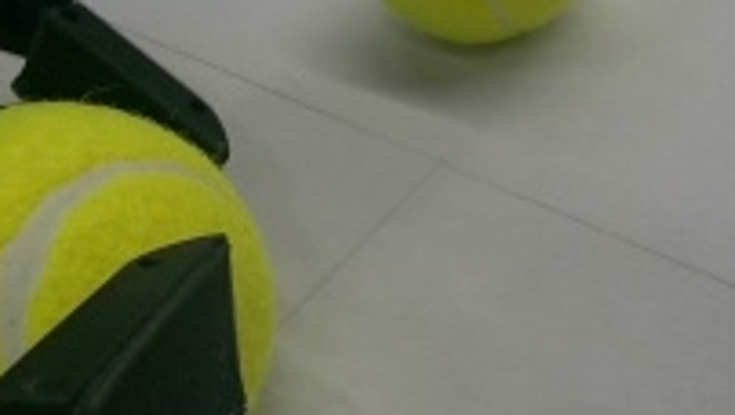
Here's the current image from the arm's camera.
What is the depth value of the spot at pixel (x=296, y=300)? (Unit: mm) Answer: 169 mm
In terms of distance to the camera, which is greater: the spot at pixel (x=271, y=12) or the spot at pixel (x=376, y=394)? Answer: the spot at pixel (x=271, y=12)
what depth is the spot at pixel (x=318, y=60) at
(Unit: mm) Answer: 228 mm
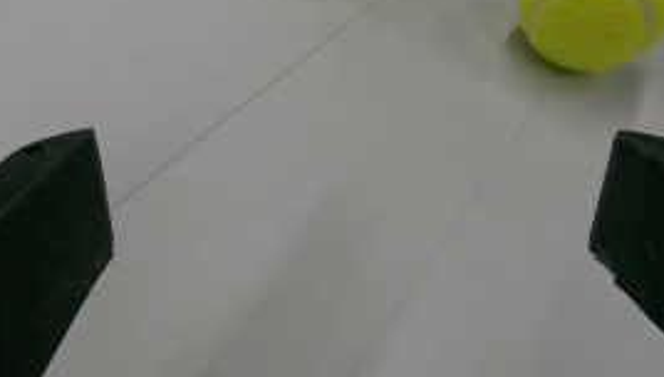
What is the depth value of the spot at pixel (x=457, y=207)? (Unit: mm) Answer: 200 mm
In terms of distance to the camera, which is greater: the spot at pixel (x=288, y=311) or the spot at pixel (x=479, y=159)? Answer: the spot at pixel (x=479, y=159)
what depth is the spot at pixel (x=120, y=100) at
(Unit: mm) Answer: 197 mm
